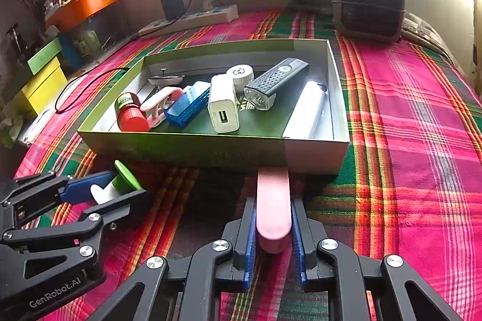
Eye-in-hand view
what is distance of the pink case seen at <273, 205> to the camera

0.106 metres.

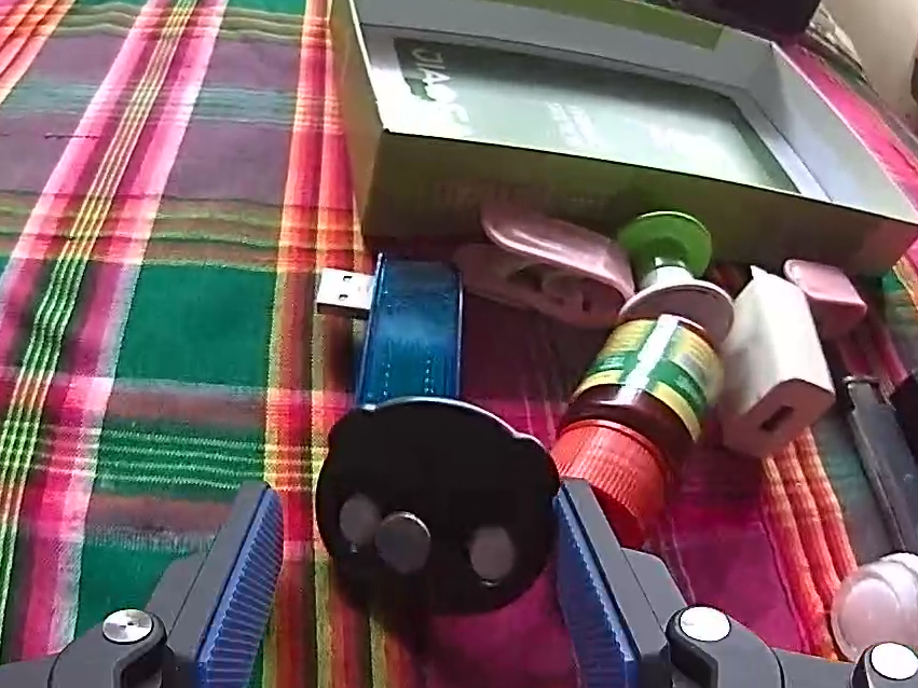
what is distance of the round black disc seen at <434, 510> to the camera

0.114 metres.

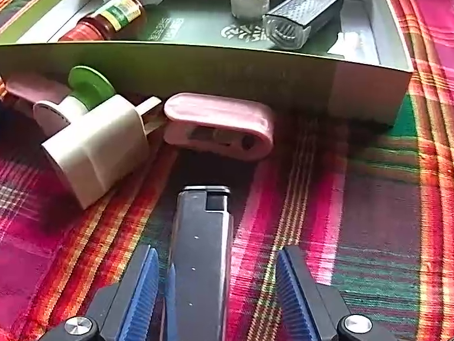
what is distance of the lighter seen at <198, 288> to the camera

0.116 metres.

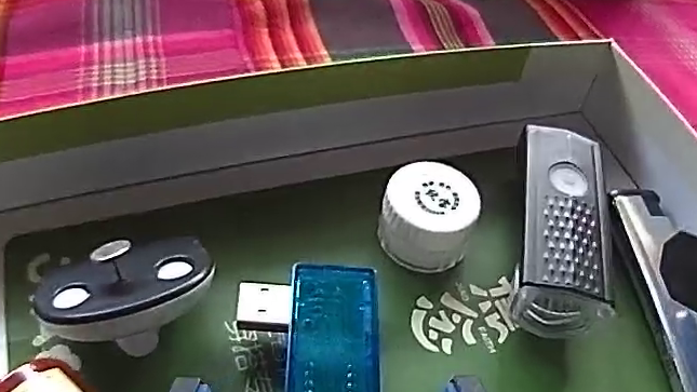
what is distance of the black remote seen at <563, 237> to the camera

0.172 metres.

